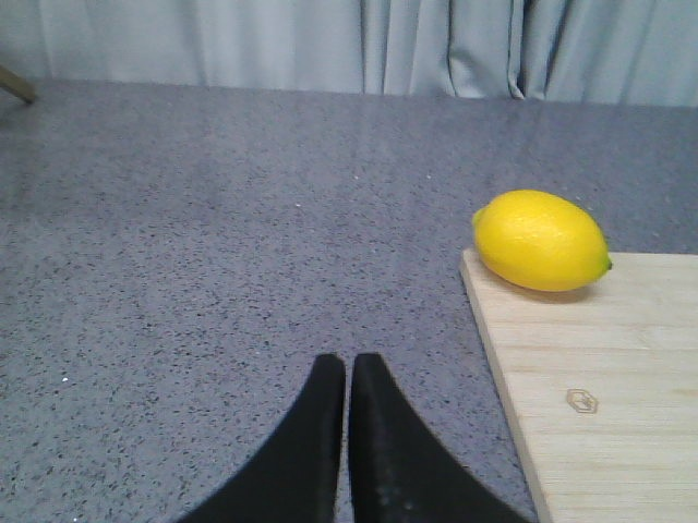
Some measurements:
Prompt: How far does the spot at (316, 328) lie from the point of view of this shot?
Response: about 36.2 cm

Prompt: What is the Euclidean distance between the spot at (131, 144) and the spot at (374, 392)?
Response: about 51.8 cm

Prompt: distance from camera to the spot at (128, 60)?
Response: about 64.7 cm

